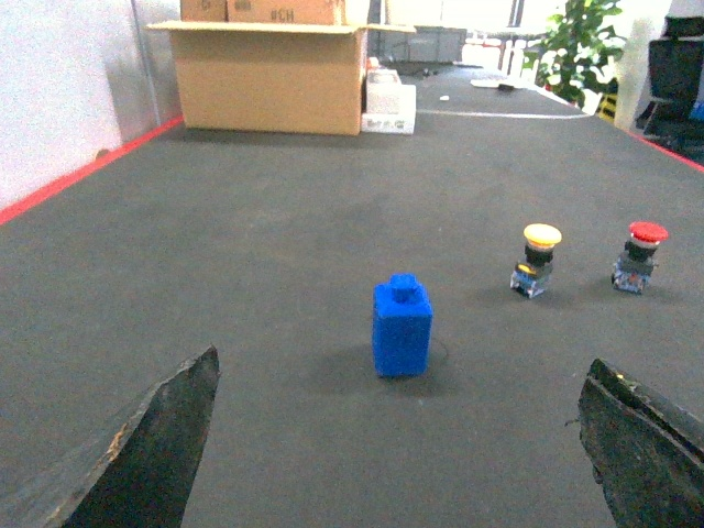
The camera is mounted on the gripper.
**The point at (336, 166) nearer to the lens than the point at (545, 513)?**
no

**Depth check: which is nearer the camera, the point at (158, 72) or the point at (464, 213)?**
point at (464, 213)

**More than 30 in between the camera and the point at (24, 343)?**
no

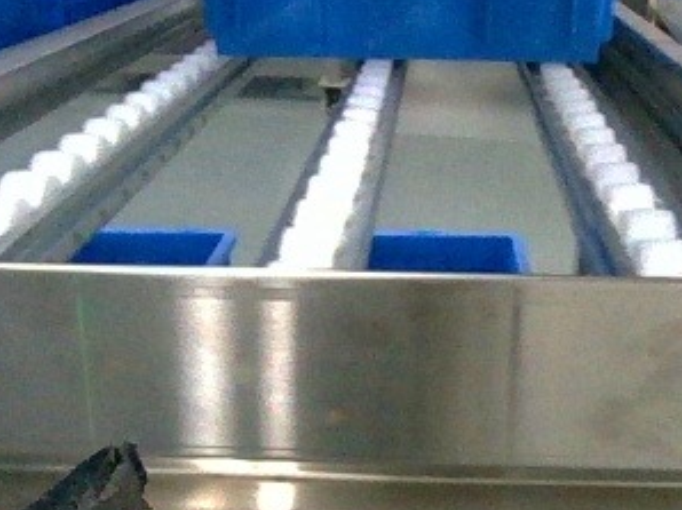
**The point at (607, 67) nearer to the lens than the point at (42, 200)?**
no

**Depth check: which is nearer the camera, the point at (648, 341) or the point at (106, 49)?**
point at (648, 341)

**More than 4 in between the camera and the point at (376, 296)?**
yes

